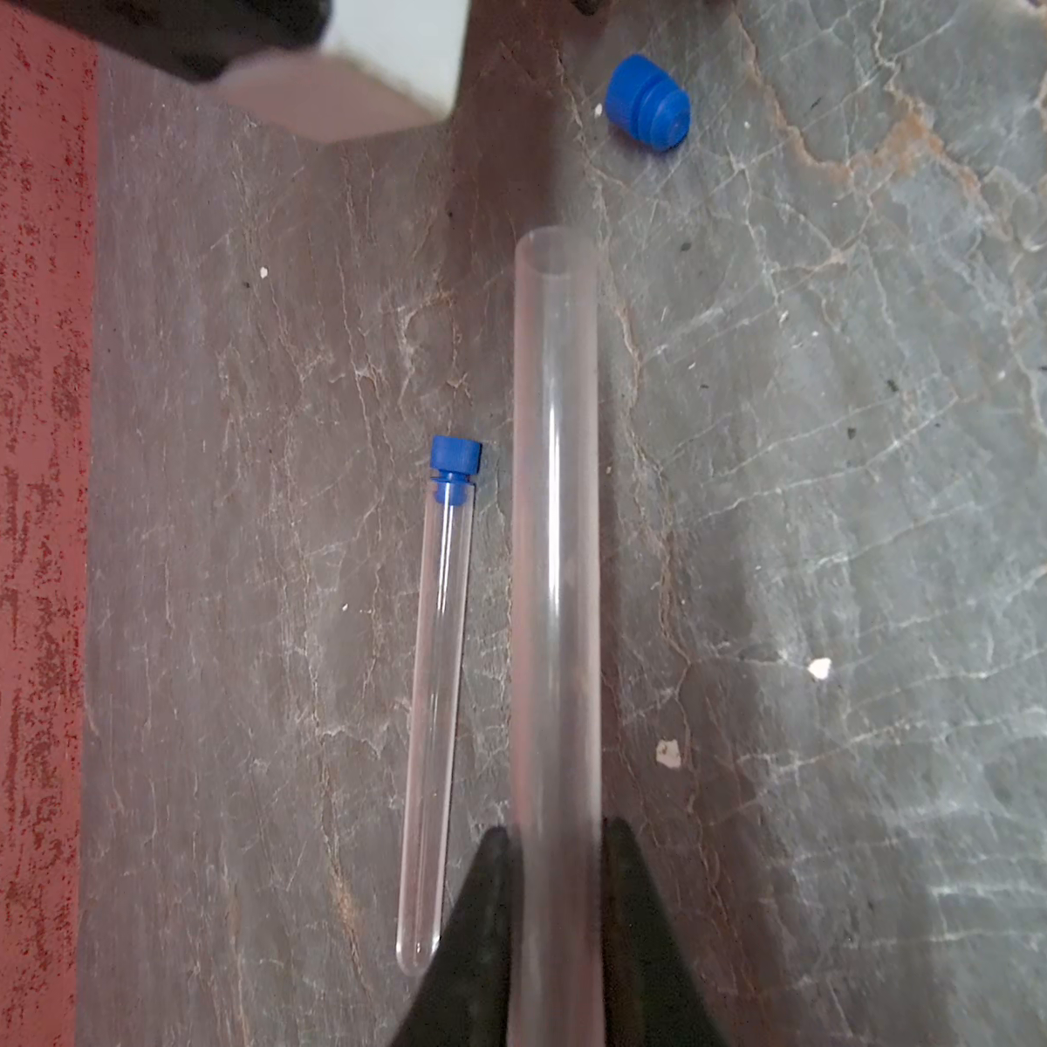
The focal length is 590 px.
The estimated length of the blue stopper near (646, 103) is 23 millimeters.
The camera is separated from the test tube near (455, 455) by 187 millimeters.
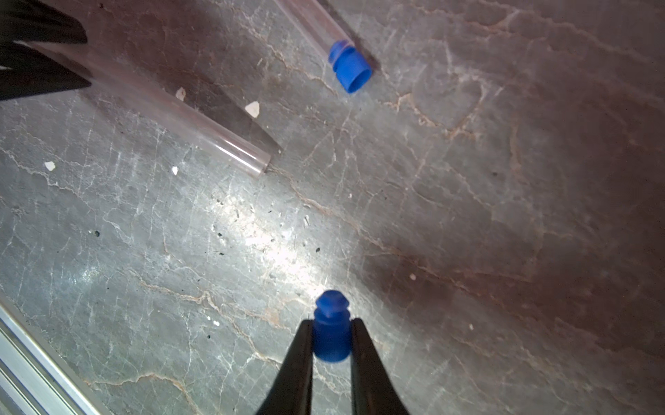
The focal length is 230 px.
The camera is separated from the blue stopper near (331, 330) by 86 millimeters.
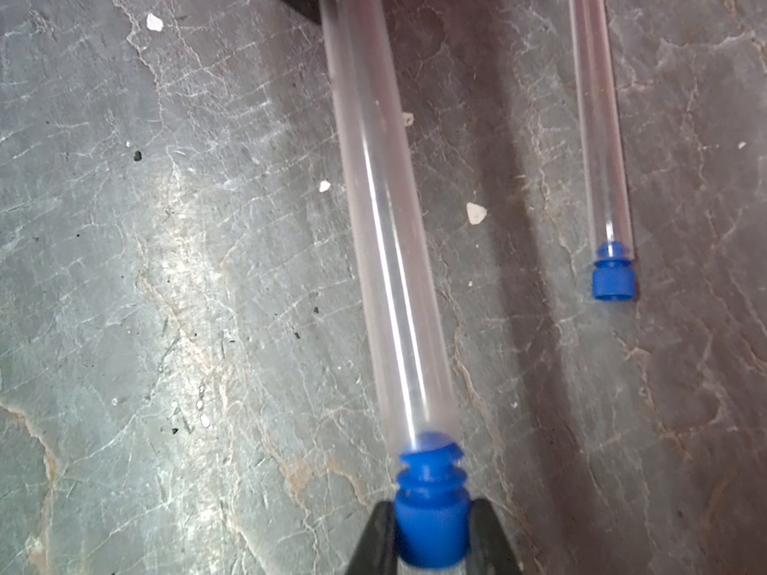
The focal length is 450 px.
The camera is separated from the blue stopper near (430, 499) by 86 millimeters.
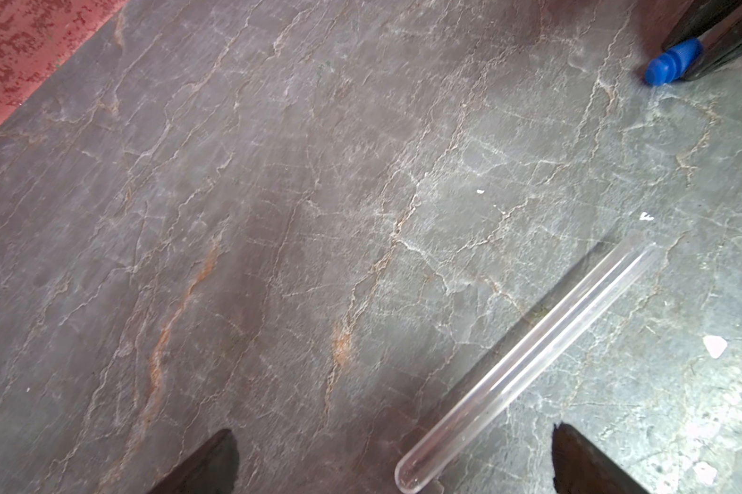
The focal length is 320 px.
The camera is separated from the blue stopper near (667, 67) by 163 millimeters.
